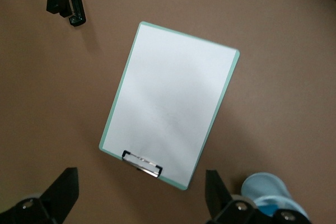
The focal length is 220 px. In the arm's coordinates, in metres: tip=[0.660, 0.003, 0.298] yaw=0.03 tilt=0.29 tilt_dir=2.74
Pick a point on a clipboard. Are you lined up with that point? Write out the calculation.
Clipboard: pixel (171, 107)
Spot straight below the gripper: (189, 124)
Offset right in the picture ~ -0.039 m
Offset up in the picture ~ 0.036 m
Picture right, in the arm's axes = (cos(yaw), sin(yaw)) = (cos(0.03), sin(0.03)) = (1.000, 0.030)
Picture up, in the arm's axes = (-sin(yaw), cos(yaw)) = (-0.030, 1.000)
Move = offset right * picture right + offset up * picture up = -0.039 * (1.000, 0.030) + 0.036 * (-0.030, 1.000) = (-0.040, 0.035) m
Target = tip + move = (0.660, 0.003) + (-0.040, 0.035) = (0.620, 0.038) m
Length of the move = sqrt((-0.040)**2 + 0.035**2) = 0.053 m
Lined up (within 0.02 m)? 0.053 >= 0.02, so no
